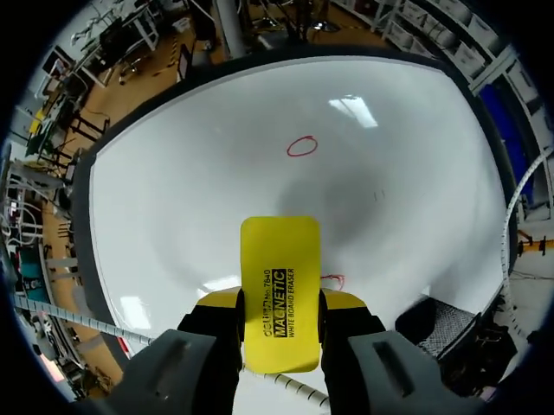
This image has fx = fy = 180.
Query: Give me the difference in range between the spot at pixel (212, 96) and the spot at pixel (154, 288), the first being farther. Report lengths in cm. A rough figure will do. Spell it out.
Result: Three centimetres
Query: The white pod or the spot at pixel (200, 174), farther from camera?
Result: Not in view
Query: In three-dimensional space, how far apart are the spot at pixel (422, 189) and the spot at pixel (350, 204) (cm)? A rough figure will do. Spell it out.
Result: Twelve centimetres
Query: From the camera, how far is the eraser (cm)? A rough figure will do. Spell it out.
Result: Nine centimetres
